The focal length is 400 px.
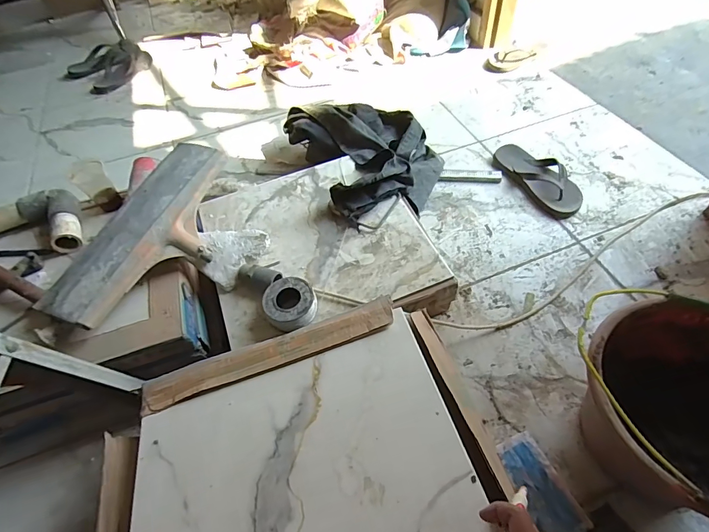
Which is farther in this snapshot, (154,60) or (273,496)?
(154,60)

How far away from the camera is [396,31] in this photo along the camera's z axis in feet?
4.66

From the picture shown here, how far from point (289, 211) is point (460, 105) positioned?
2.417 feet

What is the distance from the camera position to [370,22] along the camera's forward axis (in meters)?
1.45

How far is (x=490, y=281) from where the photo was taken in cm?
83.3

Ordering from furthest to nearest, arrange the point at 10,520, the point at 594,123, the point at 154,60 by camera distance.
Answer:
the point at 154,60, the point at 594,123, the point at 10,520

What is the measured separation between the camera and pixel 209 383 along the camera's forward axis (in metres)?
0.58

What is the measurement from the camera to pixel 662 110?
1286 millimetres

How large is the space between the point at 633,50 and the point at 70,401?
2097 millimetres

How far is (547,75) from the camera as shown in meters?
1.34

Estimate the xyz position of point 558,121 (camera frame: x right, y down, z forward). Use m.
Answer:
(0.602, -0.425, 1.163)

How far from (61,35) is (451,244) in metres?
2.11

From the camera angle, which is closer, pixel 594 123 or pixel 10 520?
pixel 10 520

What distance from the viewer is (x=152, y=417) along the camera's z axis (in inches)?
21.75

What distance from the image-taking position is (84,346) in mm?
634

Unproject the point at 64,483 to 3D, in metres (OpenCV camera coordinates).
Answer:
(-0.472, 0.355, 0.658)

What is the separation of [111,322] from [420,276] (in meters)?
0.52

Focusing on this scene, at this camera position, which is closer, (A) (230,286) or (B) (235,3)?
(A) (230,286)

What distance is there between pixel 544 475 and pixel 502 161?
73.8 centimetres

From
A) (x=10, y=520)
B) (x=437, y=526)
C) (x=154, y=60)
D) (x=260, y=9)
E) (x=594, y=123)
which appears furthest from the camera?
(x=260, y=9)

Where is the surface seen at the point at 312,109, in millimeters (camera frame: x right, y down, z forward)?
(-107, -401, 1020)

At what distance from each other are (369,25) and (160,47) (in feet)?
2.92

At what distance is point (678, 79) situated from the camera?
54.53 inches
